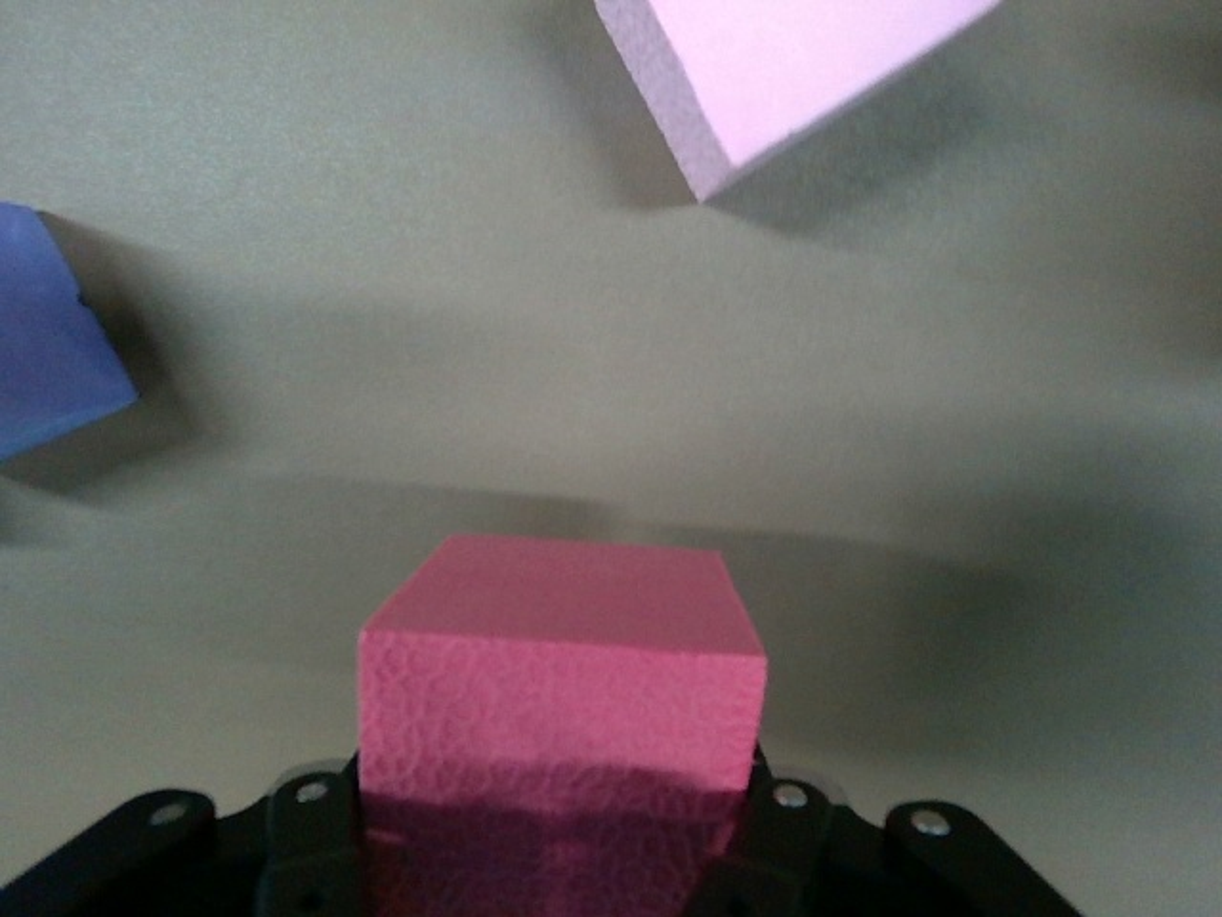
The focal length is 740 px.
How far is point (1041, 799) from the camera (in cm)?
24.9
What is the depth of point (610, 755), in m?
0.11
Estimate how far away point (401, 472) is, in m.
0.23
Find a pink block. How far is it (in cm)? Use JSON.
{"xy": [562, 692], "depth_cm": 10.8}
